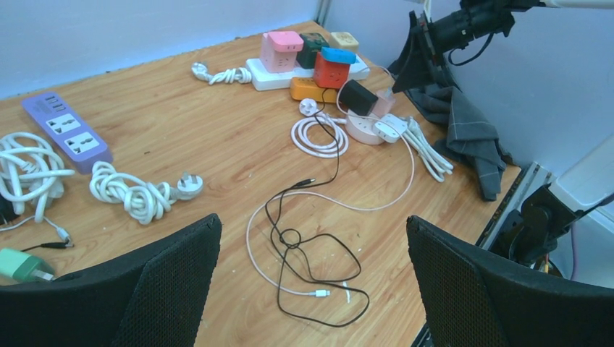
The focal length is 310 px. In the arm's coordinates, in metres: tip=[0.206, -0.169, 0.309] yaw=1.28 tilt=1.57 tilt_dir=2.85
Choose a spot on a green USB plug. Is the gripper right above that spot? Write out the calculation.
Green USB plug: at (24, 267)
Where the gripper would land: below the image
Offset right in the image ≈ -0.262 m
Offset up in the image ≈ 0.051 m
Image right, in the arm's axes = (cos(yaw), sin(yaw)) = (cos(1.28), sin(1.28)) = (0.287, 0.958)
Image up, in the arm's axes = (-sin(yaw), cos(yaw)) = (-0.958, 0.287)
Move = offset right · image right + offset up · image up = -0.262 · (0.287, 0.958) + 0.051 · (-0.958, 0.287) = (-0.124, -0.236) m
Goal = tip + move = (0.206, -0.169) + (-0.124, -0.236) = (0.082, -0.405) m
Distance to move = √((-0.124)² + (-0.236)²) = 0.267 m
Lined up (within 0.02 m)? 0.267 ≥ 0.02, so no
